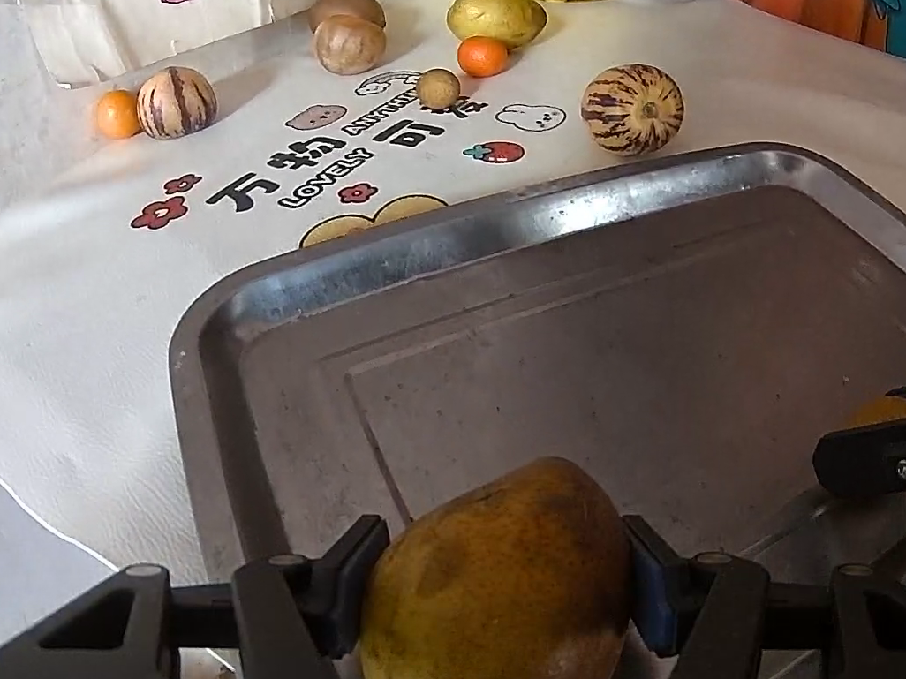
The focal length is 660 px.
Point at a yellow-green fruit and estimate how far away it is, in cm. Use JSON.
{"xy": [501, 603], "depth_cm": 10.4}
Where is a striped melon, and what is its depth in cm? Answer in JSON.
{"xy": [633, 105], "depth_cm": 30.3}
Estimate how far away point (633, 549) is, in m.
0.12
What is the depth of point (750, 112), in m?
0.39
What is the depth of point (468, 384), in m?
0.21
